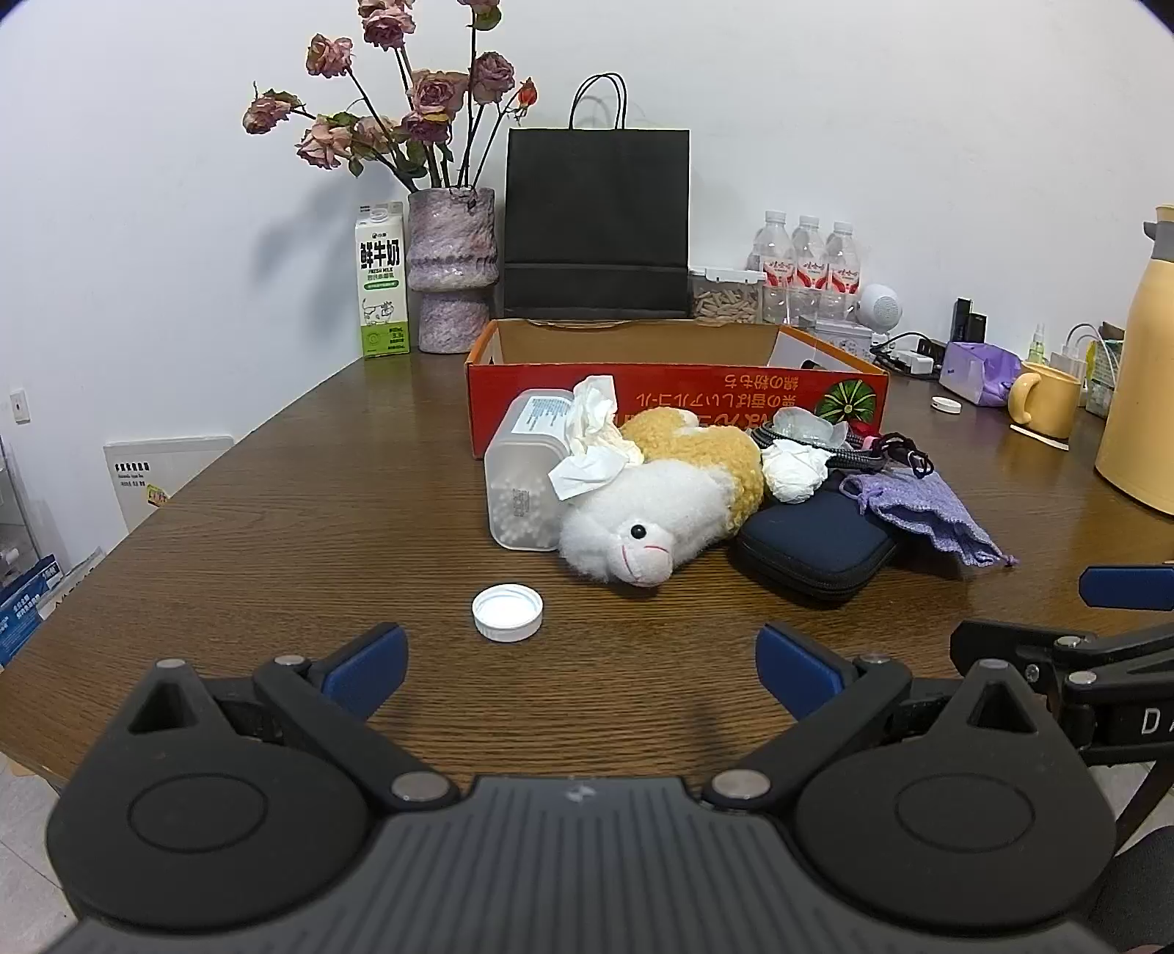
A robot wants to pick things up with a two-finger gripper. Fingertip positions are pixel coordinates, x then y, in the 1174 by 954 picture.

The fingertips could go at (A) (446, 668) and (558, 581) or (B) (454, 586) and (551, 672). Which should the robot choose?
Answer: B

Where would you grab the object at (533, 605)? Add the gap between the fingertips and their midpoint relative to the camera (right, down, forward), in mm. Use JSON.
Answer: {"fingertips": [[444, 594], [582, 651]], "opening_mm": 75, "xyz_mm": [-33, 57, 234]}

